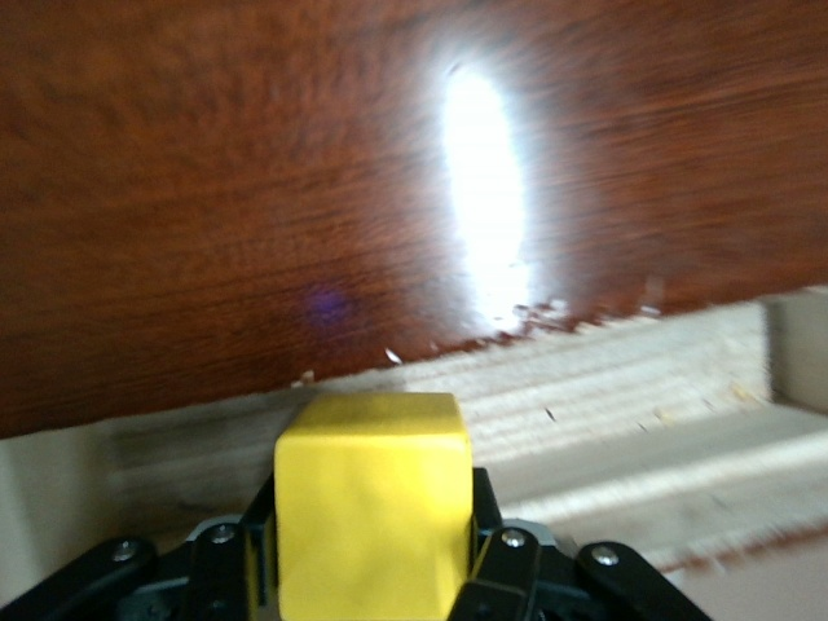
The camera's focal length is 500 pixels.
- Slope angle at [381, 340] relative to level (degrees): 0°
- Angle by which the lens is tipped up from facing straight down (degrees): 7°
